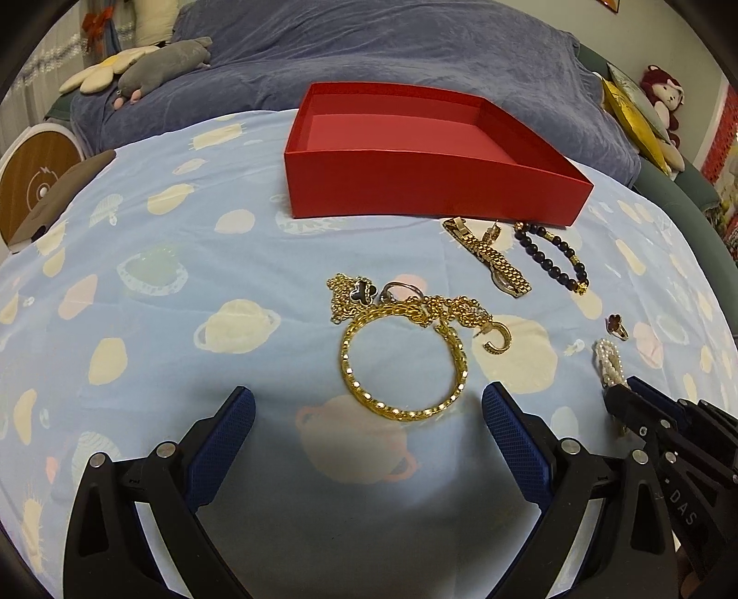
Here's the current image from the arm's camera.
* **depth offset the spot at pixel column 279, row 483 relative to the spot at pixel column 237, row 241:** -0.072 m
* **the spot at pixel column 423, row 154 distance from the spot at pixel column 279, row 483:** 0.183 m
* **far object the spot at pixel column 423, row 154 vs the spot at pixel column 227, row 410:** The spot at pixel column 423, row 154
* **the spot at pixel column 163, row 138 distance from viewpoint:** 0.284 m
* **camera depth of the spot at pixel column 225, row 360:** 0.121 m
